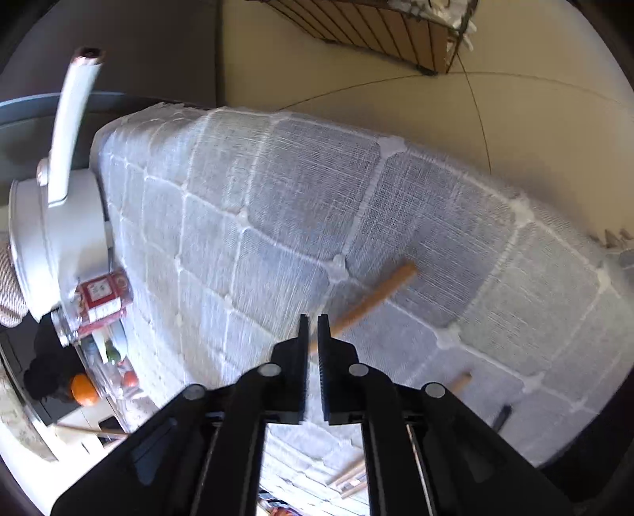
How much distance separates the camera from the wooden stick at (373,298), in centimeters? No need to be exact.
Around 13cm
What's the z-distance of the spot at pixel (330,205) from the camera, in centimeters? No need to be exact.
Around 12cm
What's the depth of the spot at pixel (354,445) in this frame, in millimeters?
Around 173mm
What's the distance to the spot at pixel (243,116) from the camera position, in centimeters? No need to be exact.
Around 14cm
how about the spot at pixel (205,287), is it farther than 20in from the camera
No
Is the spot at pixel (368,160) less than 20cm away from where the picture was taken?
Yes
